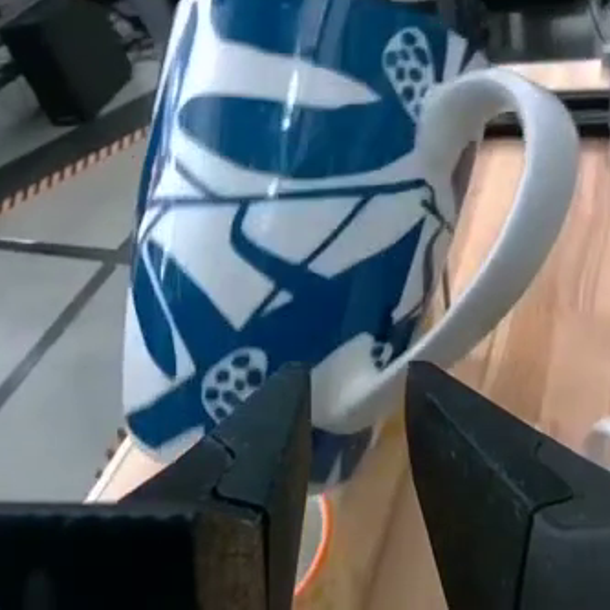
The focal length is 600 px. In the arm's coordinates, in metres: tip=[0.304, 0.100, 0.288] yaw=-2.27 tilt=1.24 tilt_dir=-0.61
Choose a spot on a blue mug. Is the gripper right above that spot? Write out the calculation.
Blue mug: pixel (292, 226)
Where the gripper would land: (376, 421)
Gap right in the picture ~ -0.009 m
Gap up in the picture ~ 0.024 m
Picture right, in the arm's axes = (cos(yaw), sin(yaw)) = (cos(-2.27), sin(-2.27)) = (-0.644, -0.765)
Picture up, in the arm's axes = (-sin(yaw), cos(yaw)) = (0.765, -0.644)
Move = gap right * picture right + gap up * picture up = -0.009 * (-0.644, -0.765) + 0.024 * (0.765, -0.644) = (0.024, -0.009) m
New position = tip + move = (0.304, 0.100) + (0.024, -0.009) = (0.328, 0.091) m
Distance to move = sqrt(0.024**2 + (-0.009)**2) = 0.026 m
Lined up (within 0.02 m)? 0.026 >= 0.02, so no
